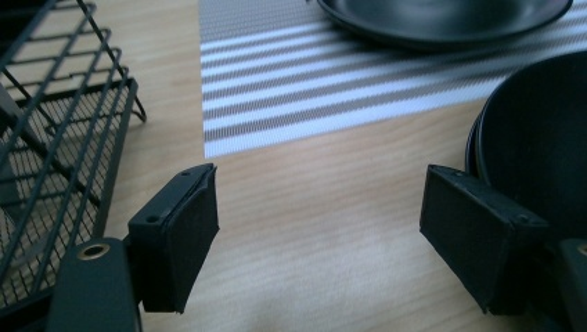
Would the surface at (211, 154) be more than 30 cm from the camera in this shot?
nope

Between the surface at (211, 154) and the surface at (428, 303), what's the distance?
14.5 cm

Check which of the surface at (316, 126) and the surface at (183, 275) is farther from the camera.
the surface at (316, 126)

What margin of depth does the surface at (428, 303) have over the surface at (162, 289)?
5.9 cm

What's the distance from my viewpoint to the surface at (327, 293)?
13.4 cm

depth of the surface at (133, 26)
32.3 cm

